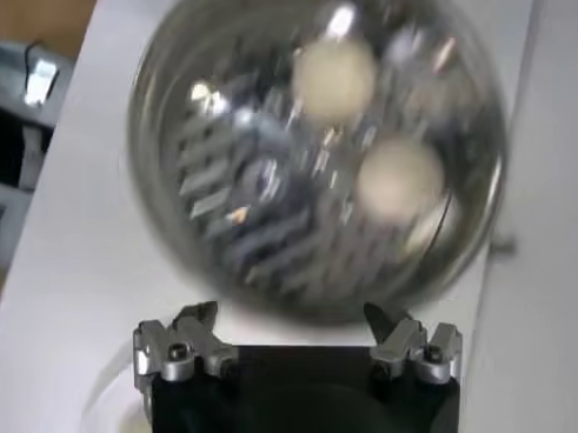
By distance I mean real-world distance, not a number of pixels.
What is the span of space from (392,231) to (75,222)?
14.50 inches

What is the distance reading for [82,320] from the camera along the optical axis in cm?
45.1

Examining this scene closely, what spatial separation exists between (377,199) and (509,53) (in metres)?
0.417

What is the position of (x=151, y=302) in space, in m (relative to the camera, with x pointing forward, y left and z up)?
(0.467, 0.168, -0.105)

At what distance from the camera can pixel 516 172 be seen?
56.4cm

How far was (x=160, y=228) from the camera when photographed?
30.2 cm

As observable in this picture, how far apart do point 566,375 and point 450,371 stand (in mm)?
532

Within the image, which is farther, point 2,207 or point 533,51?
point 2,207

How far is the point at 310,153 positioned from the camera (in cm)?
37.0

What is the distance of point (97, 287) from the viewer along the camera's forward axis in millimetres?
458

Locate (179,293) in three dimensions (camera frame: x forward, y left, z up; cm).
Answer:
(47.4, 13.5, -9.5)

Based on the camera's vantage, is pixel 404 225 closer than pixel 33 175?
Yes

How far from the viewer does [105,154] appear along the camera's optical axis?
1.571 feet

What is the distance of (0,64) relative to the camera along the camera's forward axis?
98.1 centimetres

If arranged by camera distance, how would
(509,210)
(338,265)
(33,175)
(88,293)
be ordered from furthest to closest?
(33,175) → (509,210) → (88,293) → (338,265)

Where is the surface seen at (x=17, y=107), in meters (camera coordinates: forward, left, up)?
(0.976, 0.703, 0.281)

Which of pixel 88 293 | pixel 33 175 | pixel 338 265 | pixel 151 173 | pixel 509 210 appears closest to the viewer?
pixel 151 173

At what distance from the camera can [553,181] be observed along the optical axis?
56.9cm

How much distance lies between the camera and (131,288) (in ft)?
1.524

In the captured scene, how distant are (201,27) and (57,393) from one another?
428mm

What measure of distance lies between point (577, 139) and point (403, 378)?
1.954ft

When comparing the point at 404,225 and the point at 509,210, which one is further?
the point at 509,210

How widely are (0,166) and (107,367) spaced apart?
2.278 feet
